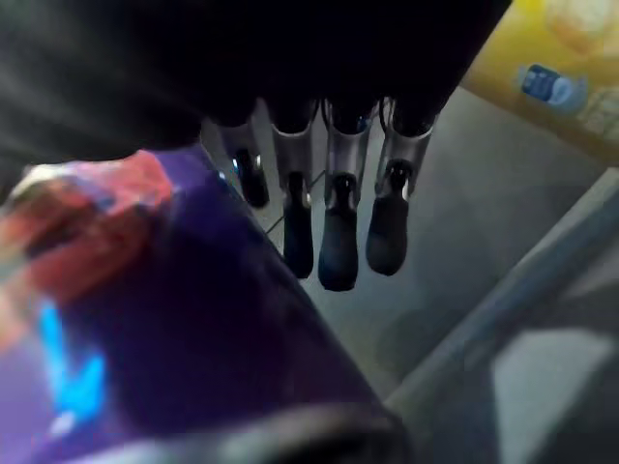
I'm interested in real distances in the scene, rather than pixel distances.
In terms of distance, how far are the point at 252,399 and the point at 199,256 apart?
1.67 inches

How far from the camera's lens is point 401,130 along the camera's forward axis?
8.9 cm

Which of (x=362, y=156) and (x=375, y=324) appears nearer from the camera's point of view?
(x=362, y=156)

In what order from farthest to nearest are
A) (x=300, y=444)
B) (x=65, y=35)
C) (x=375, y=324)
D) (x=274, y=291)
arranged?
(x=375, y=324) → (x=274, y=291) → (x=300, y=444) → (x=65, y=35)

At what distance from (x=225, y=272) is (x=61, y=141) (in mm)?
48

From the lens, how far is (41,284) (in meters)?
0.077

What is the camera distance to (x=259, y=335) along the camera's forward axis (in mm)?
78

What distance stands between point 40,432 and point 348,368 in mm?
72

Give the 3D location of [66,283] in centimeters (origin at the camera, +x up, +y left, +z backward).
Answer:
(-1.0, 6.2, -7.8)

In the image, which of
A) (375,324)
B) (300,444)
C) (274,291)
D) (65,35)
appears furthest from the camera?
(375,324)

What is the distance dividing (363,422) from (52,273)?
9.1cm

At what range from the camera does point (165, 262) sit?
84mm

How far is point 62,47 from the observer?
0.046m

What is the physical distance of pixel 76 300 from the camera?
0.076 metres

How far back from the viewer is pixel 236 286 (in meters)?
0.085

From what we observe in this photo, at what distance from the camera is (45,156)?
0.208 feet

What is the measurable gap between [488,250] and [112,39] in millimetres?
304

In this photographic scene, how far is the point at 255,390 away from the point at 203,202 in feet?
0.209

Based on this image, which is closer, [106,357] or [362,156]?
[106,357]

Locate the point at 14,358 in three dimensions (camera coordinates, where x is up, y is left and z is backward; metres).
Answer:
(-0.026, 0.066, -0.067)

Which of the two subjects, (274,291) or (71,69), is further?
(274,291)

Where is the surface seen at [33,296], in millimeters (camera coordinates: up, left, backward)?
(-13, 69, -76)

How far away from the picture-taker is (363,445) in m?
0.073
